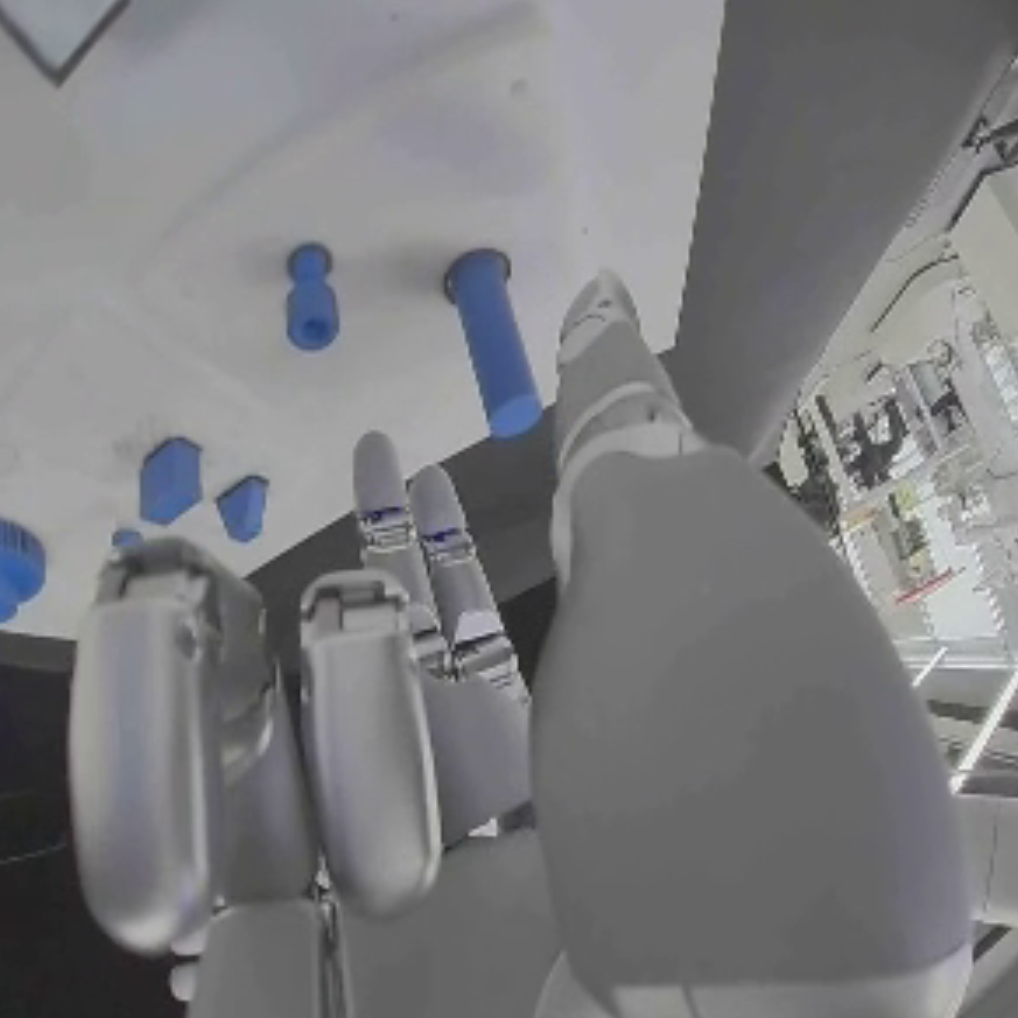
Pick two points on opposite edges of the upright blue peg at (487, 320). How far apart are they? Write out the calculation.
True span ≈ 4.8 cm
Edge pixels: (472, 254), (513, 434)
Span in the image = √((513 − 472)² + (434 − 254)²) = 185 px
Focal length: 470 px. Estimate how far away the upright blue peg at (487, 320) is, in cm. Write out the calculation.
Distance = focal length × true span ÷ span in the image = 470 × 4.8 ÷ 185 = 12.2 cm
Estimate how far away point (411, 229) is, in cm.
11.5
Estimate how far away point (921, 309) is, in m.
2.526
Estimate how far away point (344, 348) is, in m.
0.140
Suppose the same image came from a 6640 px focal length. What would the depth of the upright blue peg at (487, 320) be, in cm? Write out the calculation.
Distance = focal length × true span ÷ span in the image = 6640 × 4.8 ÷ 185 = 172.3 cm
